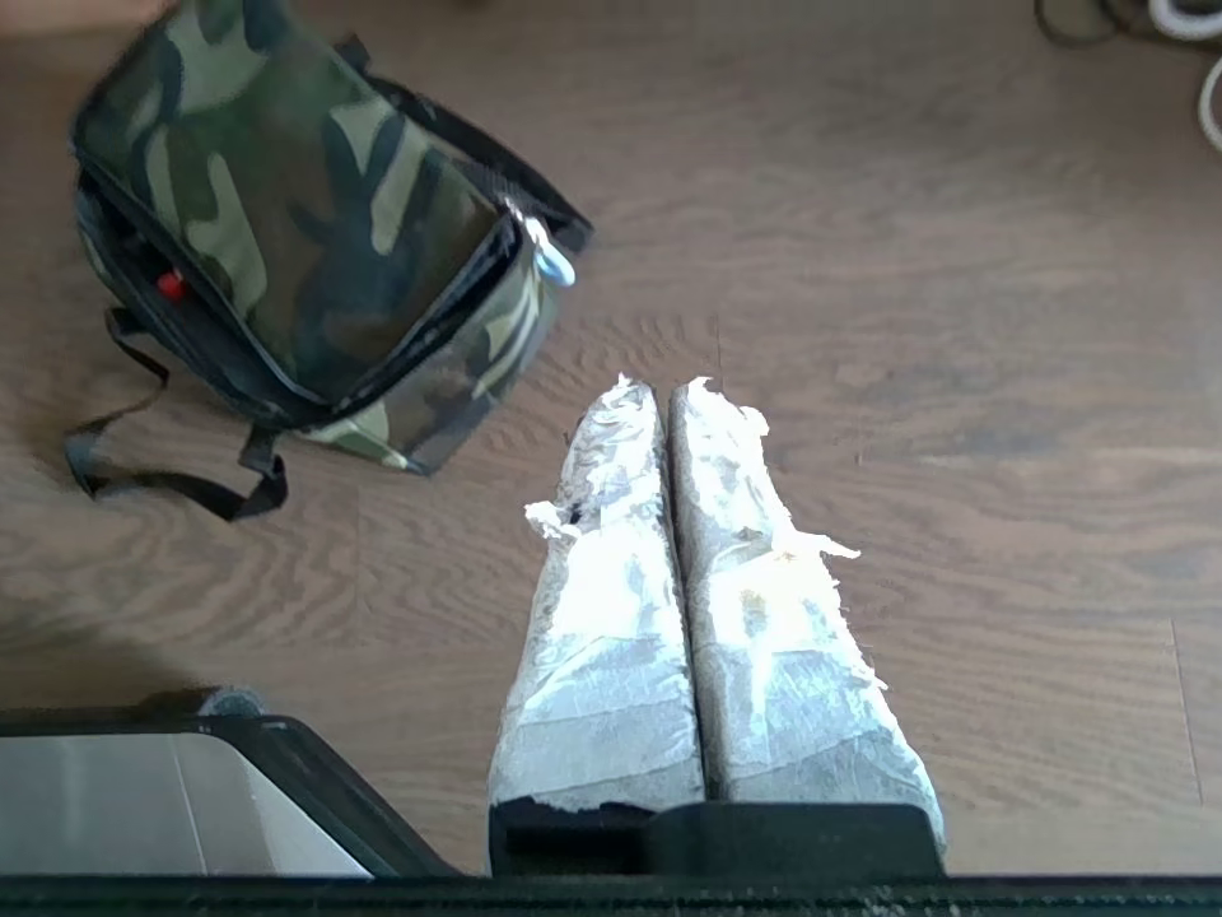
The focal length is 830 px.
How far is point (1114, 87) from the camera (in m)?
0.676
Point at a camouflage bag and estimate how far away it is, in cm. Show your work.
Position in the image: (325, 233)
Endpoints: (80, 166), (463, 438)
Size in the image = √((463 - 80)² + (438 - 166)²) = 470 px
Physical size ≈ 32.6 cm
Distance = focal length × physical size / size in the image = 830 × 32.6 / 470 = 57.6 cm
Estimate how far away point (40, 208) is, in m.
0.756
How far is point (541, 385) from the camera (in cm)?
67.6
